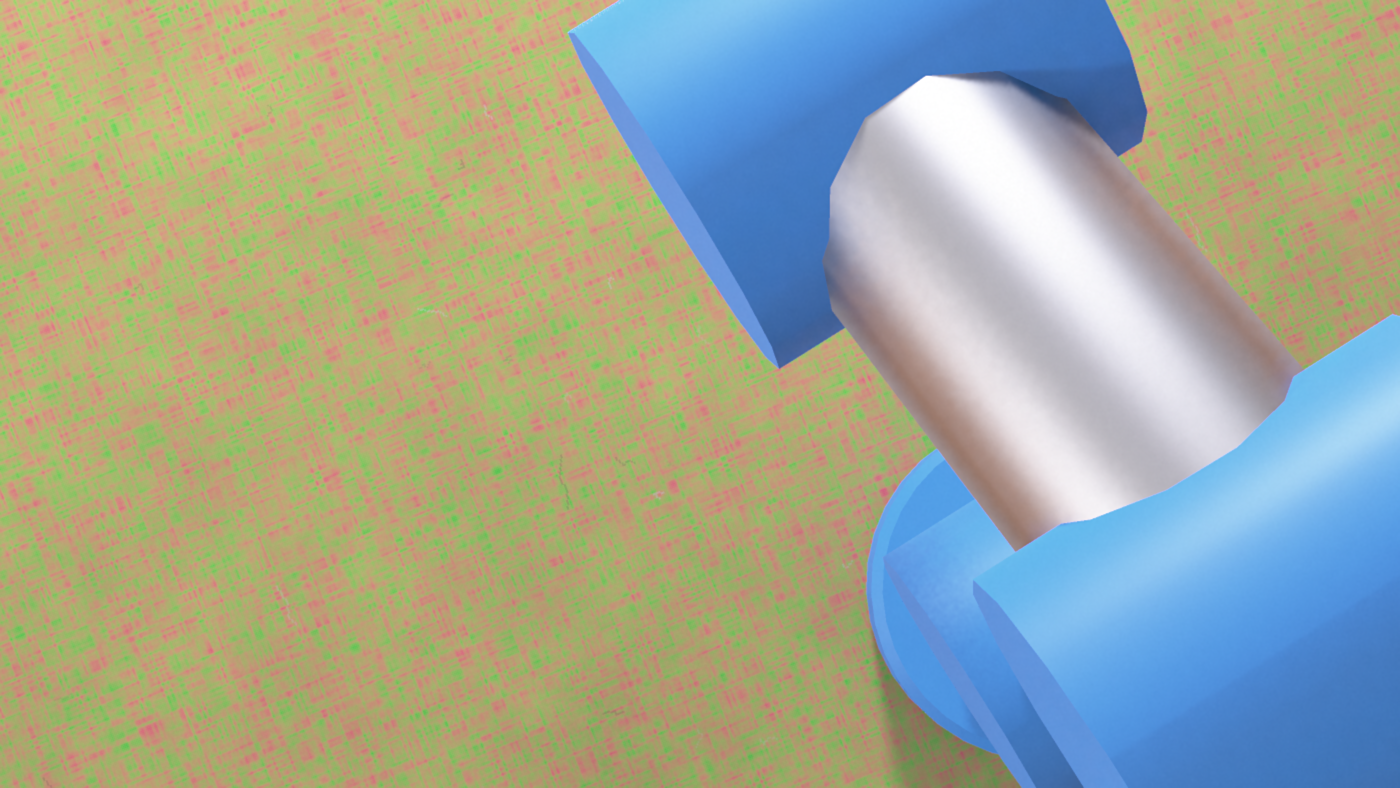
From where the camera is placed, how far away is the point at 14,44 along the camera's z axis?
968 millimetres

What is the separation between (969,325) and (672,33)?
0.332ft

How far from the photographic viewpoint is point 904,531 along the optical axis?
0.923m

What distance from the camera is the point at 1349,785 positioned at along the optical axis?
0.481 metres

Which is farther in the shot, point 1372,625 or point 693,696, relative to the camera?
point 693,696

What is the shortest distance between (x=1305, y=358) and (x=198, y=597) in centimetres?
44.4

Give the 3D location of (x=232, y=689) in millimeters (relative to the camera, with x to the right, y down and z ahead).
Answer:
(-182, 115, 955)

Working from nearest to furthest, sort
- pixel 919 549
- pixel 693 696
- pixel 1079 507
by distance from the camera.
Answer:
pixel 1079 507, pixel 919 549, pixel 693 696

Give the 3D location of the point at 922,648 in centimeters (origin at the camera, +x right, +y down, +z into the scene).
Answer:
(8.4, 9.6, 92.1)

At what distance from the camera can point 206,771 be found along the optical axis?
3.128 ft

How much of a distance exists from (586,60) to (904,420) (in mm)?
378

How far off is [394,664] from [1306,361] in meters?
0.377

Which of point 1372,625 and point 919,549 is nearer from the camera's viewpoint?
point 1372,625

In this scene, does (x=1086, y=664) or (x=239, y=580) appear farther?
(x=239, y=580)

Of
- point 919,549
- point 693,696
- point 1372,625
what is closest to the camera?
point 1372,625

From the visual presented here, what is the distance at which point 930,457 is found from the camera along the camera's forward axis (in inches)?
36.56

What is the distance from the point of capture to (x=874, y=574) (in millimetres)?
926

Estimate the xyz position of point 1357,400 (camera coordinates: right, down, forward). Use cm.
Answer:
(13.5, 0.1, 50.3)

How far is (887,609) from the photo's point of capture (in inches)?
36.30

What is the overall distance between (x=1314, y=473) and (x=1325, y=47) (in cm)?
51.4

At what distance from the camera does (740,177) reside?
56.5 centimetres

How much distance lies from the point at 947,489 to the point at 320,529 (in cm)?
24.5

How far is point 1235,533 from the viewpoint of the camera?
0.491 m
